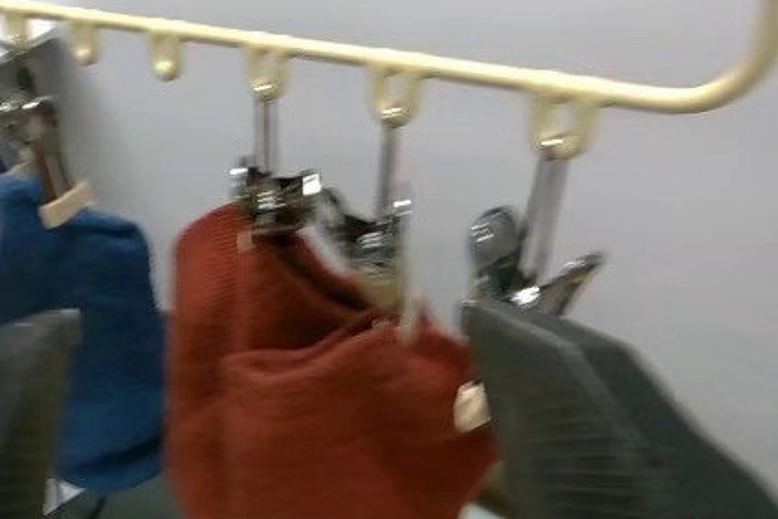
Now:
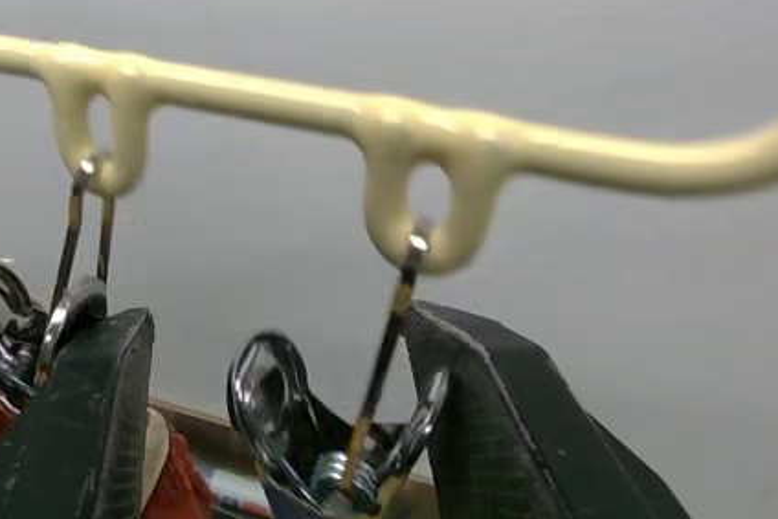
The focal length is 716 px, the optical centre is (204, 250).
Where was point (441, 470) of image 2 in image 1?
on the gripper
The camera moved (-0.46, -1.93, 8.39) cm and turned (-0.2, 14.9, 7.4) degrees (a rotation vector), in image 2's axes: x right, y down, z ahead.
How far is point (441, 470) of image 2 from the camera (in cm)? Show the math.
In image 1: it moves with the camera, so can't triangulate
Estimated depth ≈ 8.9 cm
